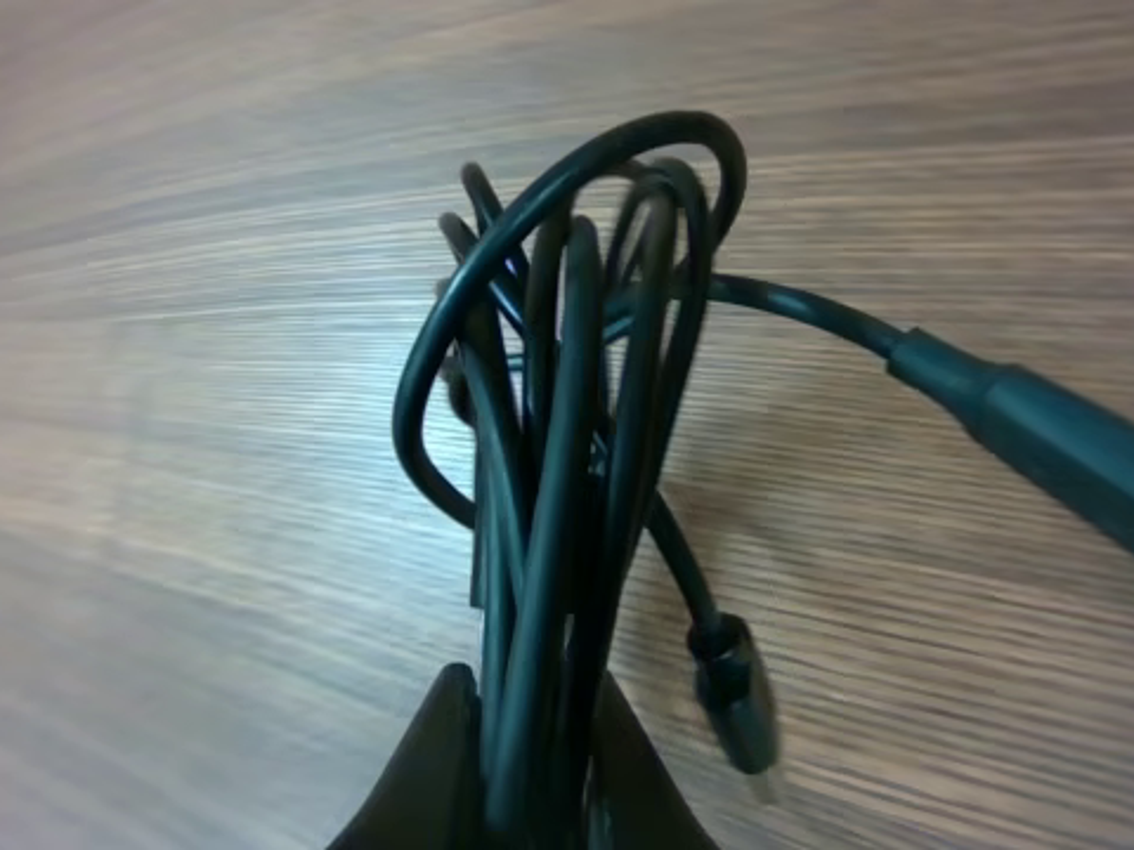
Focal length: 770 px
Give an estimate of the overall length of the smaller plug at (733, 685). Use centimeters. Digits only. 3.3
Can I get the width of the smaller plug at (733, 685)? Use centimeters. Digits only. 1.5
